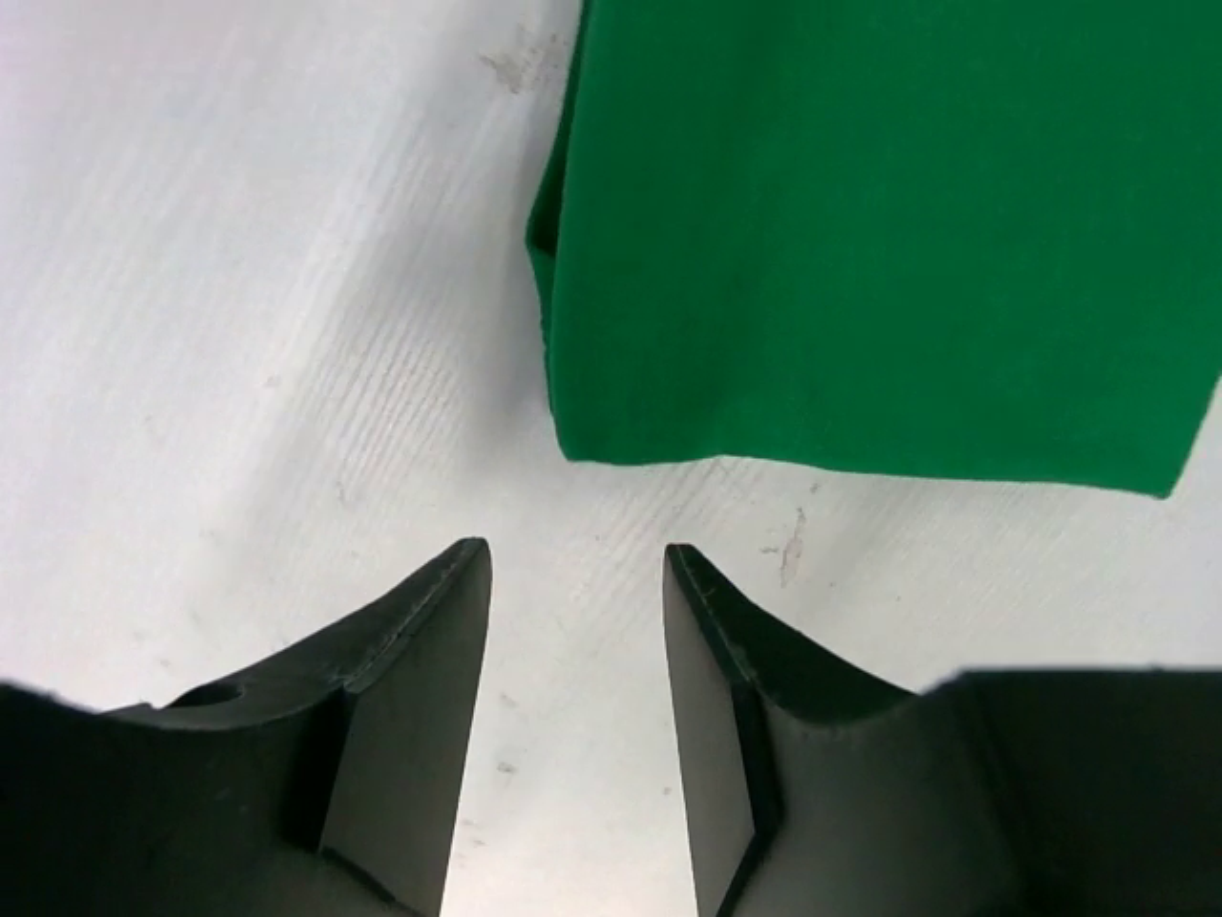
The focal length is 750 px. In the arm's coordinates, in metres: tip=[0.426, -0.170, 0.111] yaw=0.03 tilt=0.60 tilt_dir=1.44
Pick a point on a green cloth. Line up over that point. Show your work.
Green cloth: at (892, 237)
Where the gripper would land: (556, 446)
Gap right in the image: about 0.084 m
Gap up in the image: about 0.063 m
Image right, in the arm's axes = (cos(yaw), sin(yaw)) = (cos(0.03), sin(0.03)) = (1.000, 0.030)
Image up, in the arm's axes = (-sin(yaw), cos(yaw)) = (-0.030, 1.000)
Move = gap right * image right + gap up * image up = 0.084 * (1.000, 0.030) + 0.063 * (-0.030, 1.000) = (0.082, 0.066) m
New position = tip + move = (0.426, -0.170) + (0.082, 0.066) = (0.508, -0.104) m
Length of the move = sqrt(0.082^2 + 0.066^2) = 0.105 m
Lined up to begin with (within 0.02 m)? 0.105 >= 0.02, so no
